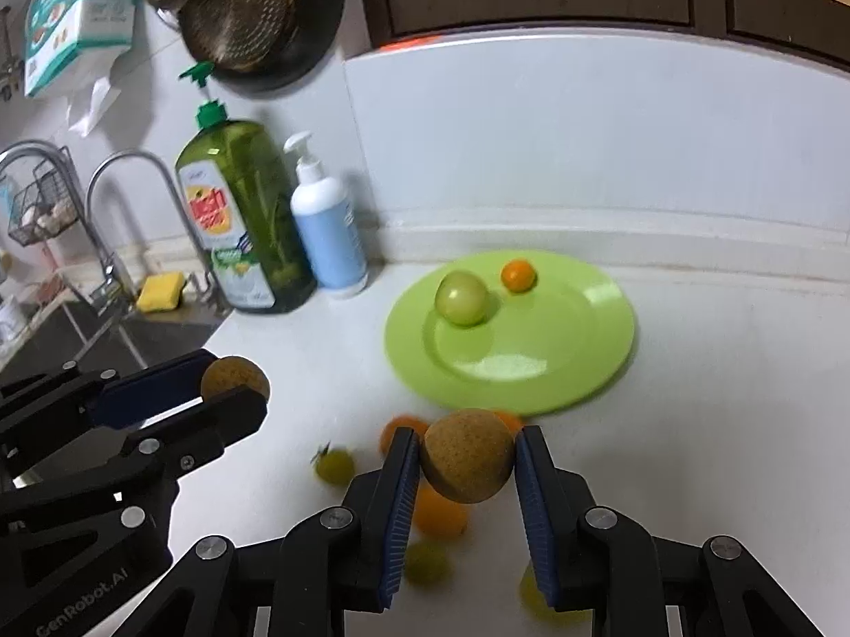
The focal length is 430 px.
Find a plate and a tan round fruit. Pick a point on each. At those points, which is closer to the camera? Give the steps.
Plate: pixel (549, 345), depth ~ 35.7 cm
Tan round fruit: pixel (469, 445), depth ~ 11.3 cm
Comparison: 11.3 < 35.7
Closer: tan round fruit
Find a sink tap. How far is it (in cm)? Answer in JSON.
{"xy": [114, 287], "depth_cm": 53.9}
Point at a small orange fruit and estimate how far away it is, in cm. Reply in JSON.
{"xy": [519, 275], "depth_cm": 40.9}
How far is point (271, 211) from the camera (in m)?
0.397
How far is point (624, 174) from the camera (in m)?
0.398
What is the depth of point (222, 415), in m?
0.117
